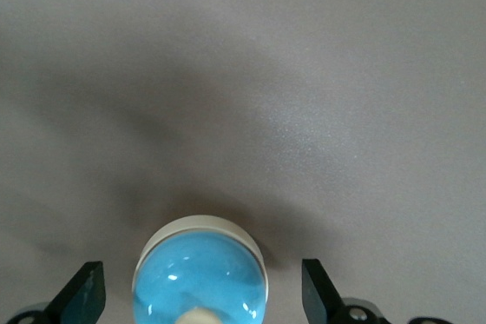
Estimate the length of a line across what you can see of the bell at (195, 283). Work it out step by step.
True size ≈ 5.8 cm
Edges: (132, 283), (268, 283)
Apparent size = 268 - 132 = 136 px
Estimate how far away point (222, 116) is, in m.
0.153
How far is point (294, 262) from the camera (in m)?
0.164
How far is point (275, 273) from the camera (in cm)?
16.4
